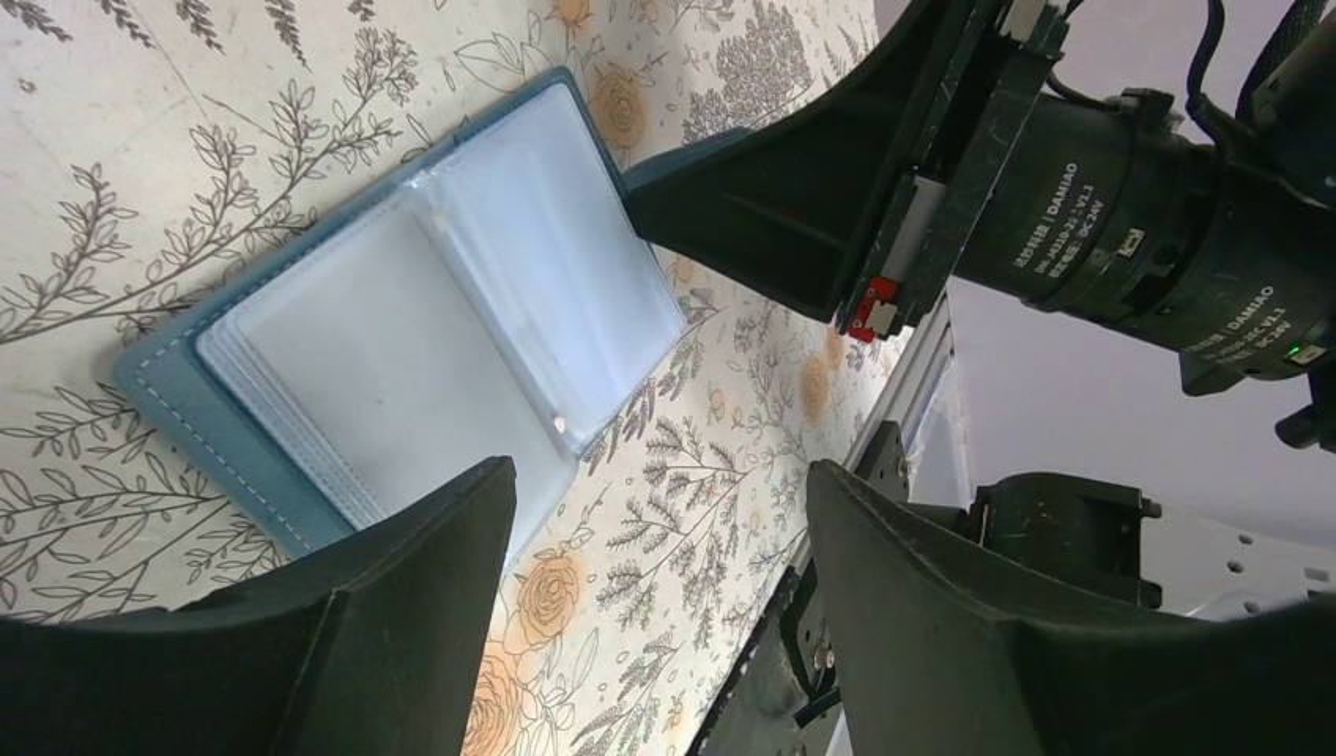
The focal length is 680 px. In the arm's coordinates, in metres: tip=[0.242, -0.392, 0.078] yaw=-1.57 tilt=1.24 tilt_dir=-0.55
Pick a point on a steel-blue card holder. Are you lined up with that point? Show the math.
Steel-blue card holder: at (178, 392)
Going straight down, the gripper lands at: (456, 461)
Error right in the image: about -0.068 m
Error up in the image: about 0.015 m
Image right, in the arm's axes = (cos(yaw), sin(yaw)) = (cos(-1.57), sin(-1.57)) = (0.001, -1.000)
Image up, in the arm's axes = (-sin(yaw), cos(yaw)) = (1.000, 0.001)
Move = error right * image right + error up * image up = -0.068 * (0.001, -1.000) + 0.015 * (1.000, 0.001) = (0.015, 0.068) m
New position = tip + move = (0.242, -0.392) + (0.015, 0.068) = (0.257, -0.324) m
Distance to move = sqrt(0.015^2 + 0.068^2) = 0.070 m
Lined up (within 0.02 m)? 0.070 >= 0.02, so no
